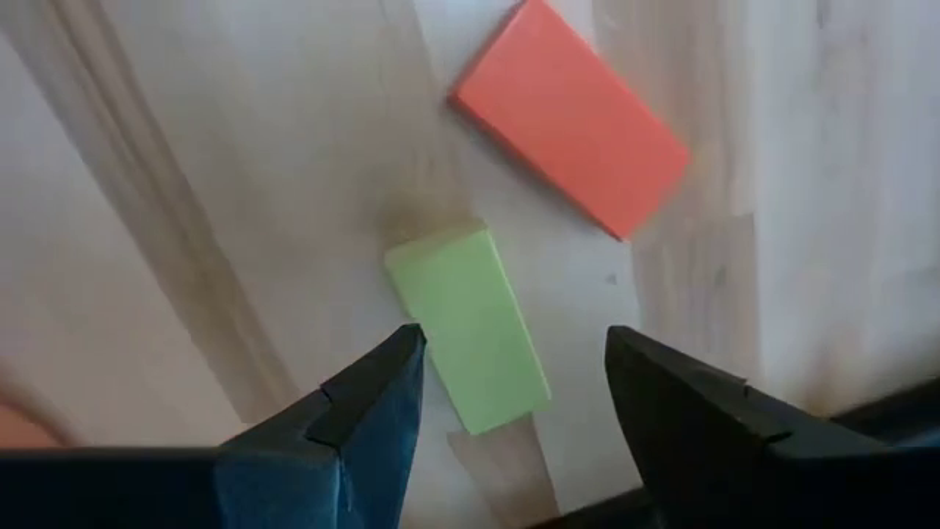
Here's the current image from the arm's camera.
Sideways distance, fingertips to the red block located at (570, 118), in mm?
13 mm right.
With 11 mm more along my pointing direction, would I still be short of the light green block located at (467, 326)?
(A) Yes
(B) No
(A) Yes
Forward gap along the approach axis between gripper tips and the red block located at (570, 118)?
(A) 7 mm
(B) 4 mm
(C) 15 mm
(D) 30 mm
(D) 30 mm
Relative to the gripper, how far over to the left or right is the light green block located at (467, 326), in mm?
13 mm left.
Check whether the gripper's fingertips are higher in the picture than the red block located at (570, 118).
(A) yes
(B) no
(B) no
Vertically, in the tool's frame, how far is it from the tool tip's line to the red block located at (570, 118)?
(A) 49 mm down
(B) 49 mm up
(B) 49 mm up
